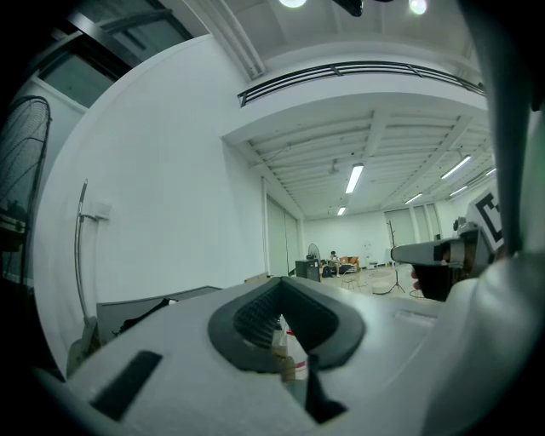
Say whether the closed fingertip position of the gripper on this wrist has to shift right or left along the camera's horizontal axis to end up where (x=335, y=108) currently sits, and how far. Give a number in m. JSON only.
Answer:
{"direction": "right", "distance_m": 0.627}

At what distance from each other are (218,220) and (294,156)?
173.7 centimetres

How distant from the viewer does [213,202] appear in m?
1.184

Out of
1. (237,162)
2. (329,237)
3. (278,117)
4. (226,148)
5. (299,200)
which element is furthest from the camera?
(329,237)

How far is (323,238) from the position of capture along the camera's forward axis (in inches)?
215.91

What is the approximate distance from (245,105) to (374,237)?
20.641 feet

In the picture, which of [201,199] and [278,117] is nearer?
[201,199]

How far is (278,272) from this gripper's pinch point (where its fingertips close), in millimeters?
3184

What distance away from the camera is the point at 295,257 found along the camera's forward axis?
15.552ft

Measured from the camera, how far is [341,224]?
5377mm

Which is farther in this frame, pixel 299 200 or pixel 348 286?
pixel 299 200

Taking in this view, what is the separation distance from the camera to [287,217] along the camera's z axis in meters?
4.351

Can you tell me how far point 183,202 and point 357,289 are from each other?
404.4 centimetres

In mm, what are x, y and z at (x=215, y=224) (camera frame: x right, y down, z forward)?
(-583, 73, 1169)

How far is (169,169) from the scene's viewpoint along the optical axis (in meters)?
0.774

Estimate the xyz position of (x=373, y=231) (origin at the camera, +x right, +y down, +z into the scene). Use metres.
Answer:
(4.276, 0.631, 4.843)

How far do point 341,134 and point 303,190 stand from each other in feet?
6.492

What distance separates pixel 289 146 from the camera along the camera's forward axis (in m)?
1.914

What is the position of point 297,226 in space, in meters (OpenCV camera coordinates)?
(0.966, 0.446, 5.606)

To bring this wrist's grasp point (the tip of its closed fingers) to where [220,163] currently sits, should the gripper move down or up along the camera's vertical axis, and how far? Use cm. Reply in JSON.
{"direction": "up", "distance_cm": 65.8}

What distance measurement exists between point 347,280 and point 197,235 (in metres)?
4.593

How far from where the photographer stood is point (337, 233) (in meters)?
5.335

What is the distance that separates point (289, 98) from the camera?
1.100 meters

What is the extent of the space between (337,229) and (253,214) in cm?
468.0

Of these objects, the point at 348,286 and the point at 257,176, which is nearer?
the point at 257,176

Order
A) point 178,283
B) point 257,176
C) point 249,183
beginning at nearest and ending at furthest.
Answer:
point 178,283, point 249,183, point 257,176

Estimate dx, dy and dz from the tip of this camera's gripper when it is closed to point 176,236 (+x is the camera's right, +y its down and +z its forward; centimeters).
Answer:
(-72.0, 8.7, 67.9)
